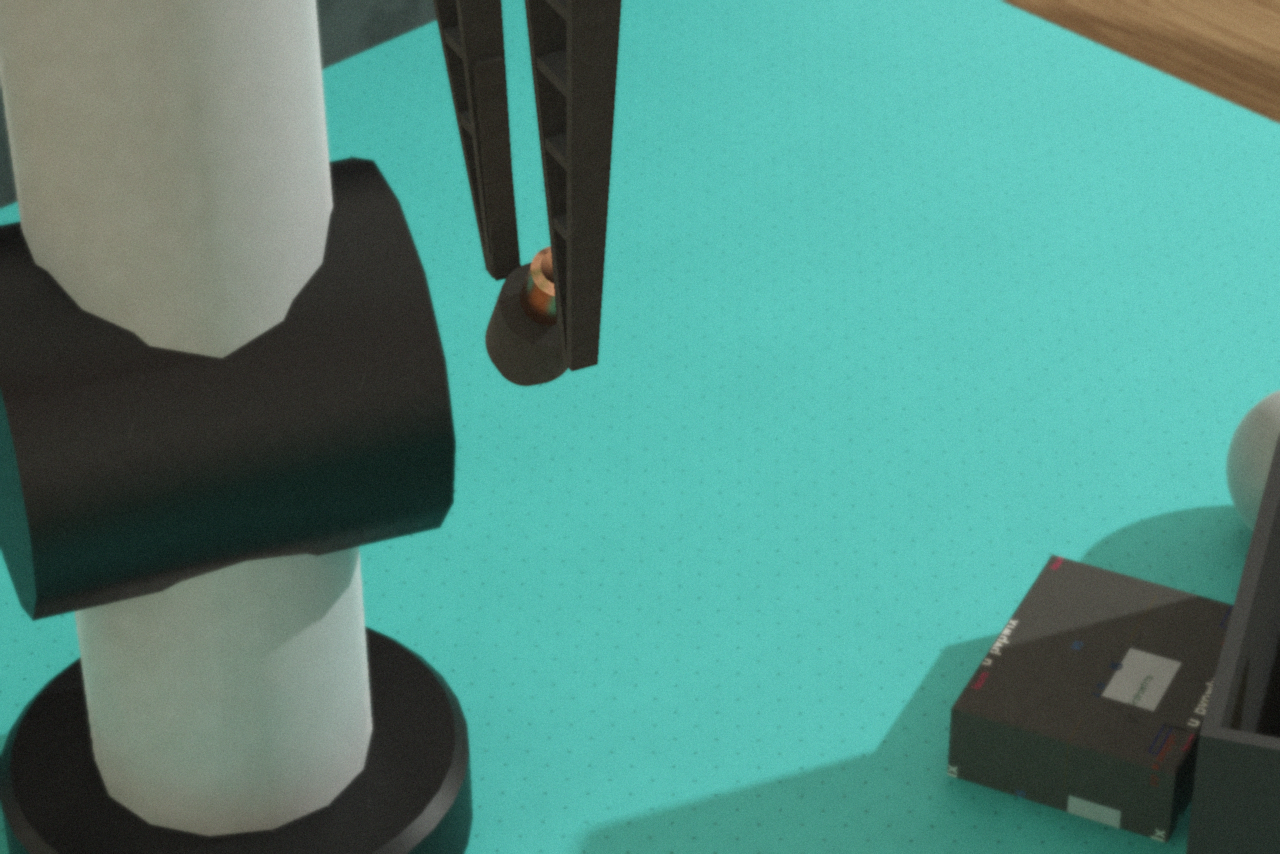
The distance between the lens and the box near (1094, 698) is 1.013 metres.
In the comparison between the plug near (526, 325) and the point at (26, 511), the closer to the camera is the plug near (526, 325).
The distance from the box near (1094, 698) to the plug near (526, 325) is 0.496 metres.
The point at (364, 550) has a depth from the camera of 1.126 metres.
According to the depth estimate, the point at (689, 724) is 1.049 metres from the camera.
